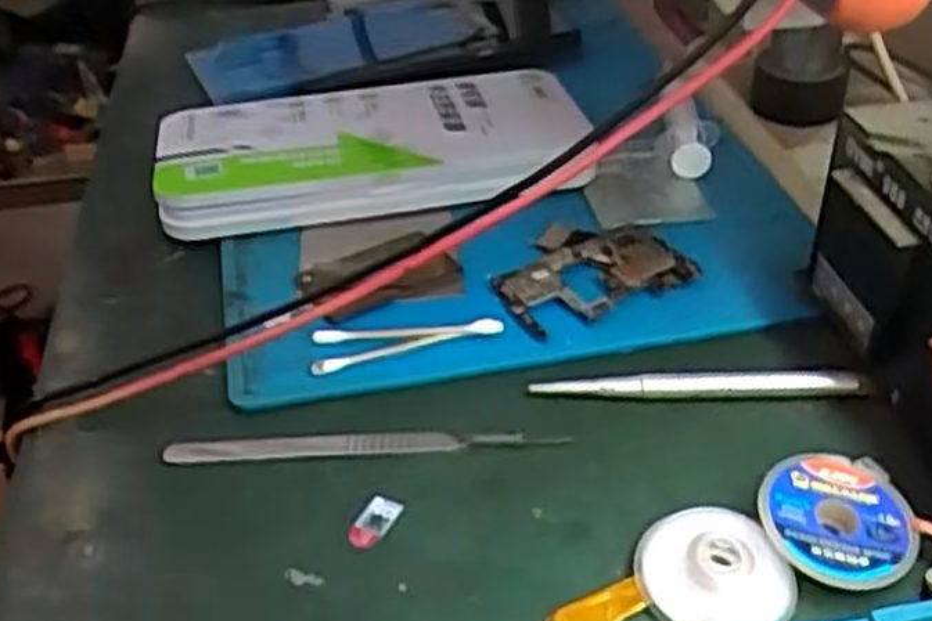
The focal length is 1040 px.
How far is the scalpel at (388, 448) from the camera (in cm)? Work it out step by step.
Edges: (160, 456), (570, 438)
Real size ≈ 14.0 cm
Apparent size = √((570 - 160)² + (456 - 438)²) = 410 px
Distance from the camera = focal length × real size / apparent size = 1040 × 14.0 / 410 = 35.5 cm
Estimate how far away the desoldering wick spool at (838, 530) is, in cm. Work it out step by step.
Edges: (758, 517), (914, 517)
Real size ≈ 4.6 cm
Apparent size = 914 - 758 = 156 px
Distance from the camera = focal length × real size / apparent size = 1040 × 4.6 / 156 = 30.7 cm
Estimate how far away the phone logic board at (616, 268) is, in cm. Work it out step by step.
Edges: (500, 301), (660, 238)
Real size ≈ 7.1 cm
Apparent size = √((660 - 500)² + (301 - 238)²) = 172 px
Distance from the camera = focal length × real size / apparent size = 1040 × 7.1 / 172 = 42.9 cm
